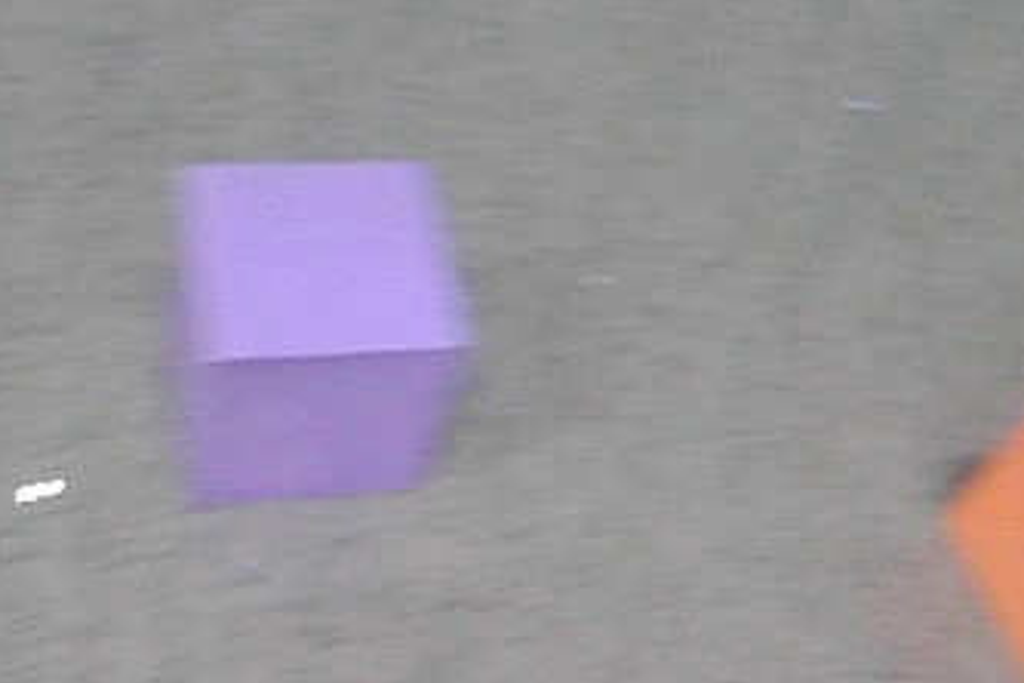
Input: Would you say the purple cube at (327,333) is wider than 3 centimeters?
Output: Yep
Input: please estimate depth for the purple cube at (327,333)
A rough figure will do.
Output: 35 centimeters
